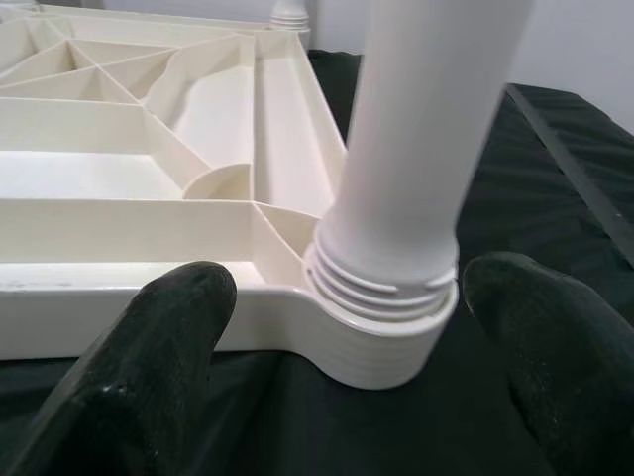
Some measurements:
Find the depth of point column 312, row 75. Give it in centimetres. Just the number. 32.5
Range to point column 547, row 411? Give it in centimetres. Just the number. 6.9
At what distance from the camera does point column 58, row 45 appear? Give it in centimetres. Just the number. 33.4
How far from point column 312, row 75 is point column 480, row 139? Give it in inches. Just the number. 9.8
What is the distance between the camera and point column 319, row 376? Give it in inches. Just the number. 5.8
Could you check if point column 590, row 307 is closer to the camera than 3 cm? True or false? False
